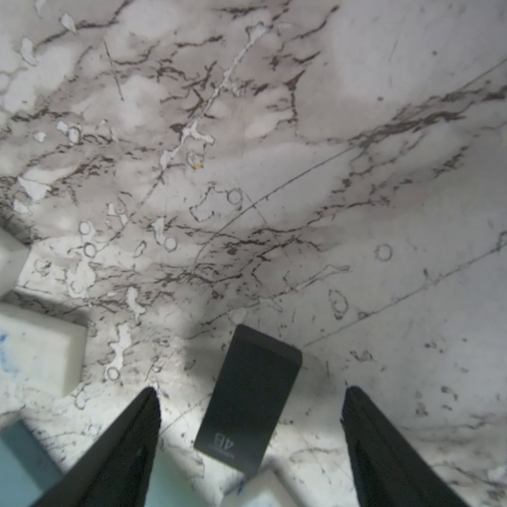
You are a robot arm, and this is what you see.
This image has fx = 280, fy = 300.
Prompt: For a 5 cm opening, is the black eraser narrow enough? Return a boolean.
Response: true

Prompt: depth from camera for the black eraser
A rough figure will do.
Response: around 10 cm

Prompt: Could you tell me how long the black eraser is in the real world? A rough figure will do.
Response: around 5 cm

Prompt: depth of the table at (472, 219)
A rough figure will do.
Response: around 9 cm

